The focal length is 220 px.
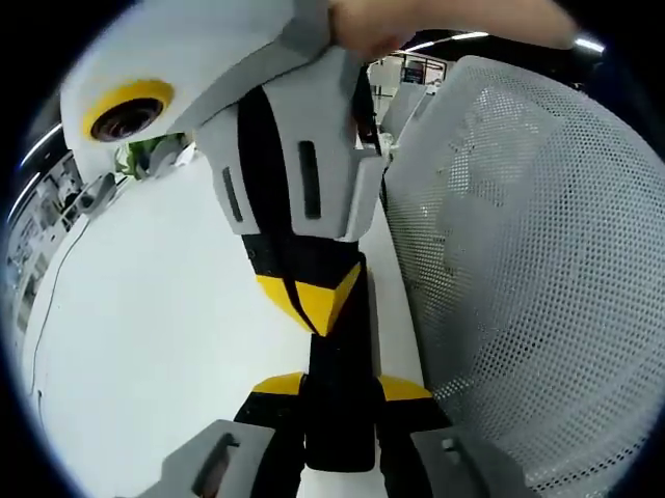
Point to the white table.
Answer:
(156, 311)

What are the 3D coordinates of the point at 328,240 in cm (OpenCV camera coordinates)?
(-0.6, -1.0, 8.0)

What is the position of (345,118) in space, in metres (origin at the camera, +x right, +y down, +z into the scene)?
(0.000, -0.042, 0.051)

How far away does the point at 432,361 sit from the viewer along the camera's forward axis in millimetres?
134

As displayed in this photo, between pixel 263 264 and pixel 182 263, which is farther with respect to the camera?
pixel 182 263

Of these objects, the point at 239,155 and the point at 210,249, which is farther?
the point at 210,249

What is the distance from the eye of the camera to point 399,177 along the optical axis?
8.96 inches

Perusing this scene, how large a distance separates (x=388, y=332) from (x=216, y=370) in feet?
0.408

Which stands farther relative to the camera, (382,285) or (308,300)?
(382,285)

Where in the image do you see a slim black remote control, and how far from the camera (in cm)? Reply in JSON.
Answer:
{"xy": [340, 415], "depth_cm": 8.9}

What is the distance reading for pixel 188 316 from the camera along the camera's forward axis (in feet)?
0.480

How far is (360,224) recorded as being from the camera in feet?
0.243

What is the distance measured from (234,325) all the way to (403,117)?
108.4cm

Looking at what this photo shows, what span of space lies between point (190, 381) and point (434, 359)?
0.175 m

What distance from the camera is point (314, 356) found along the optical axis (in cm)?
11.8

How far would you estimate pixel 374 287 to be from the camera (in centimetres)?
17.1

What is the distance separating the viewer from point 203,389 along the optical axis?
4.36 inches

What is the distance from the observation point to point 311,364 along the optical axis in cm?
11.4

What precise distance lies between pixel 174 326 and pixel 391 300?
0.600 ft
